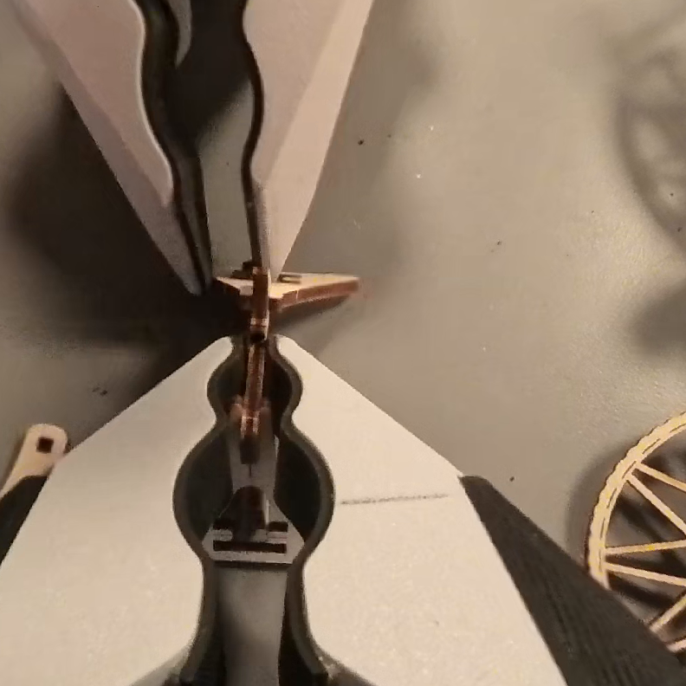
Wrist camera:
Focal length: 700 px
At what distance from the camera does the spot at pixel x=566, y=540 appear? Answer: Somewhere near 0.150 m.
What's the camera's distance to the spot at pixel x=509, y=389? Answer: Approximately 0.158 m.
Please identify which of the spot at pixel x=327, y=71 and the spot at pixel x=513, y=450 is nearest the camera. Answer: Looks like the spot at pixel x=327, y=71.
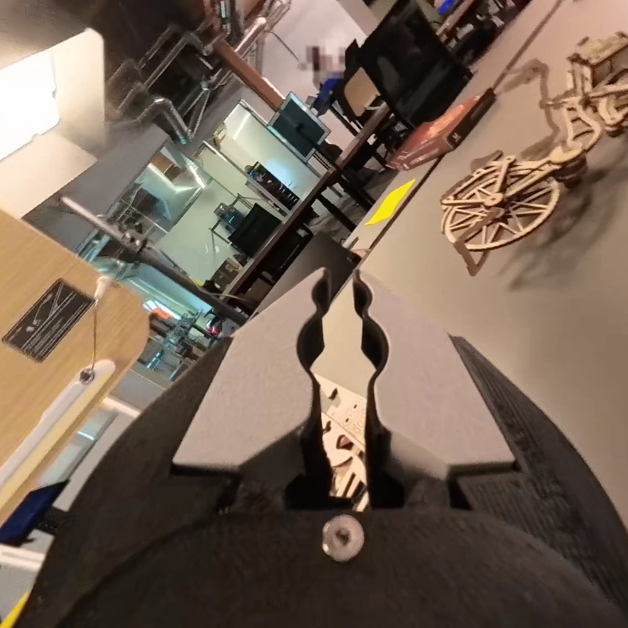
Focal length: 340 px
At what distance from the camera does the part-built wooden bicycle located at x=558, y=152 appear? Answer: Somewhere near 0.178 m.
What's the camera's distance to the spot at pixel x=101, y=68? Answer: Approximately 0.478 m.
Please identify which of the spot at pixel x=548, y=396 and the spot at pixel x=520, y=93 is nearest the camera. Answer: Looks like the spot at pixel x=548, y=396.
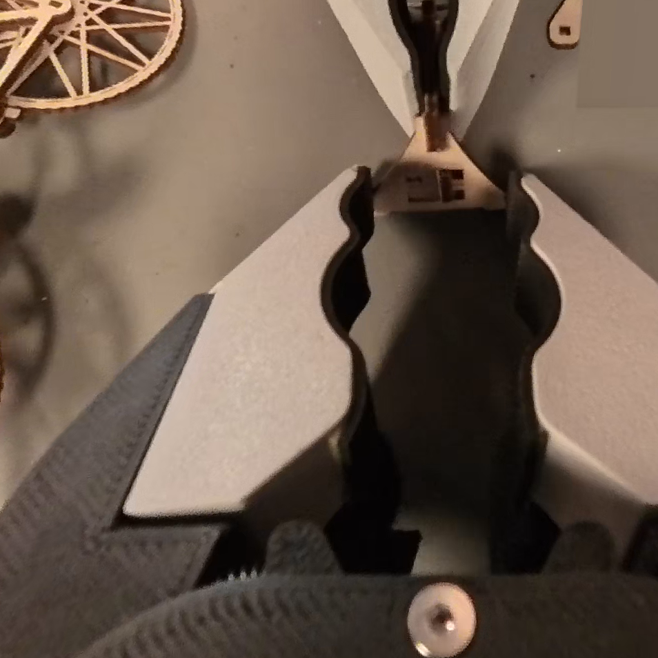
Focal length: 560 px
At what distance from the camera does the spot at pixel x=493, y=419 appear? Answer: Somewhere near 0.136 m.
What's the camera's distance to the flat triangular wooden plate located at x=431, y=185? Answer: Approximately 0.138 m.
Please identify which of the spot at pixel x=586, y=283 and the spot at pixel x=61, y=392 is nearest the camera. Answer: Looks like the spot at pixel x=586, y=283.
